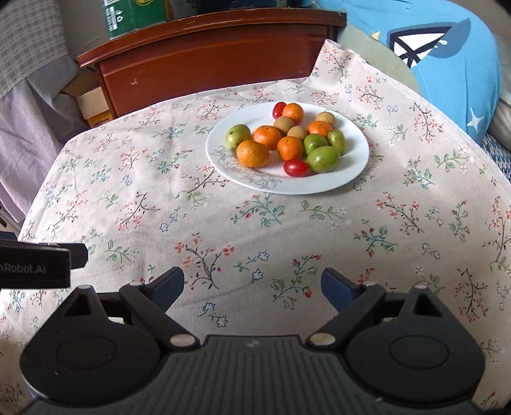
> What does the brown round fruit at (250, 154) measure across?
About 35 millimetres.
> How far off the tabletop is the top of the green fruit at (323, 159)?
About 33 millimetres.
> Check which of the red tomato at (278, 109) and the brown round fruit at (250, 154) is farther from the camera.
The red tomato.
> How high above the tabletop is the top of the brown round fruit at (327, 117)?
About 29 millimetres.
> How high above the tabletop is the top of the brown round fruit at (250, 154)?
About 34 millimetres.
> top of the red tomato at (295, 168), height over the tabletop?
About 20 millimetres.
